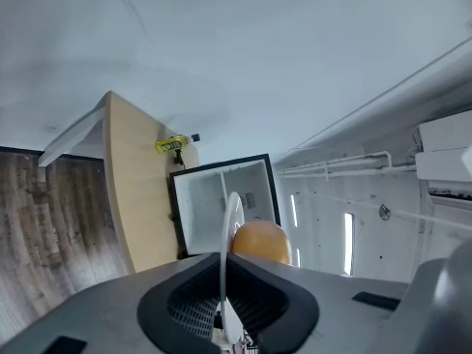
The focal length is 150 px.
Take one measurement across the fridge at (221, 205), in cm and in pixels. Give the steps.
Actual size ≈ 43.1 cm
Endpoints: (174, 214), (275, 196)
Size in pixels = sqrt((275 - 174)^2 + (214 - 196)^2) = 103 px
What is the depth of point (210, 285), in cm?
9.0
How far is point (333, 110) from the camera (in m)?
0.80
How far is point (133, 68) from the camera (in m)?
0.31
